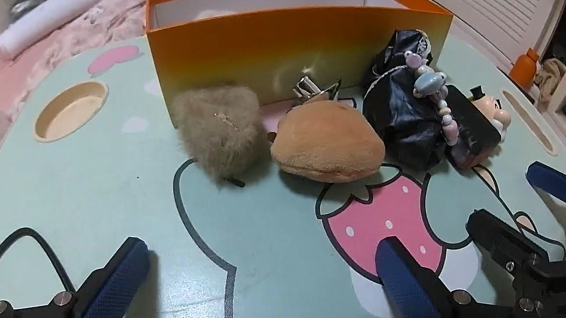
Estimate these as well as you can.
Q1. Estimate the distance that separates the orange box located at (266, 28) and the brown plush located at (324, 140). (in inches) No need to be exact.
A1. 3 in.

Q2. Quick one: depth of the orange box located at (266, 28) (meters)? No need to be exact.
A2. 0.13 m.

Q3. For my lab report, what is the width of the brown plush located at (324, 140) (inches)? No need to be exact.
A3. 2 in.

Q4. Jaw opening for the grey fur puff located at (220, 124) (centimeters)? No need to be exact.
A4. 4 cm.

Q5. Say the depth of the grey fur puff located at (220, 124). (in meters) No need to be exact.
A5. 0.12 m.

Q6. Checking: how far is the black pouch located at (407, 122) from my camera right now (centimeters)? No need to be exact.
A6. 12 cm.

